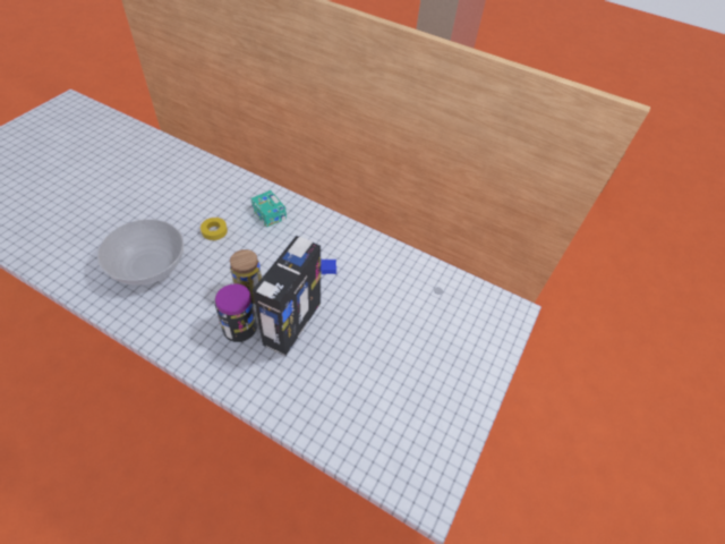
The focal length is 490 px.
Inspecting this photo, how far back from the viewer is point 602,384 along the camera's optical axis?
6.341 ft

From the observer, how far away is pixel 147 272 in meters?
1.116

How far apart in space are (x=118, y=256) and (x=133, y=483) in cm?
88.5

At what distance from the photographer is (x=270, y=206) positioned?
4.002 feet

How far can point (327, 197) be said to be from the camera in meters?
1.719

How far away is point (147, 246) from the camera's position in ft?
3.795

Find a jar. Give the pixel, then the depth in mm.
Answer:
[245, 269], 988 mm

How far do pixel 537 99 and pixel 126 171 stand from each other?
1.070 meters

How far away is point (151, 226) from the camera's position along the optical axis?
114.7 cm

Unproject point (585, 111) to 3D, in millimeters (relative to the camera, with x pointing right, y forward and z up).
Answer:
(491, 1076, 354)

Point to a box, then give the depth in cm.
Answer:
(289, 295), 88.9 cm

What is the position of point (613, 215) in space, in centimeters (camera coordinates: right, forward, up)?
(131.4, 255.5, 29.4)

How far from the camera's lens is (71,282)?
109.0 cm

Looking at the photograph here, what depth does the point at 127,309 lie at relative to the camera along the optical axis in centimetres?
105.6

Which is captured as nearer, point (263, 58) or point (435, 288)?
point (435, 288)

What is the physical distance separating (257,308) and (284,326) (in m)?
0.063

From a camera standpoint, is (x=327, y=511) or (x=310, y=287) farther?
(x=327, y=511)

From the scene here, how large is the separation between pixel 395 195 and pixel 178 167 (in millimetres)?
646

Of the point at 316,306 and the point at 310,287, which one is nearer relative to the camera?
the point at 310,287
